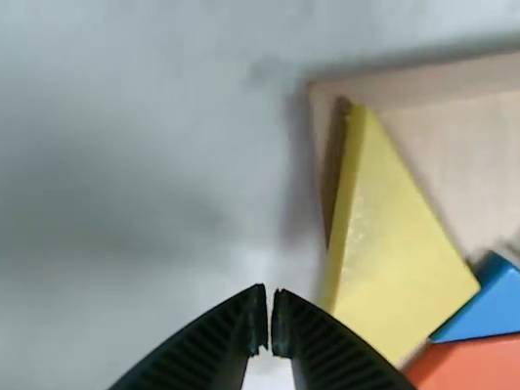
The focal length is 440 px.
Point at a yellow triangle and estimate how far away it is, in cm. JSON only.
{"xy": [387, 256], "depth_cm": 12.9}
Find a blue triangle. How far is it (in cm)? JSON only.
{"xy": [505, 303], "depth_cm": 13.4}
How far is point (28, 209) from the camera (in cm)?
12.5
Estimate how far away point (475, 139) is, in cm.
12.3
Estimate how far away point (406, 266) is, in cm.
13.0
